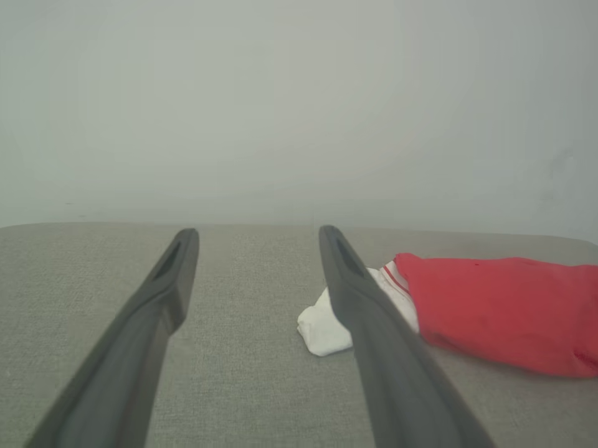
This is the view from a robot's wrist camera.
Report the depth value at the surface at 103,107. 0.521 meters
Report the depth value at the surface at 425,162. 0.689 meters
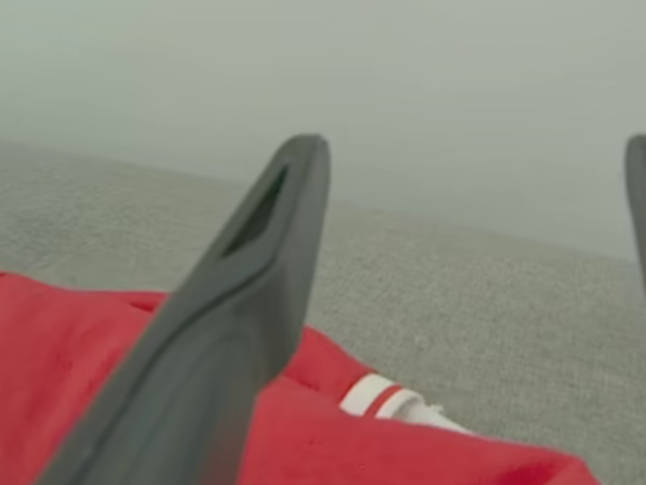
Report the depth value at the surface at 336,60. 0.624 meters
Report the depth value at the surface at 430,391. 0.312 meters
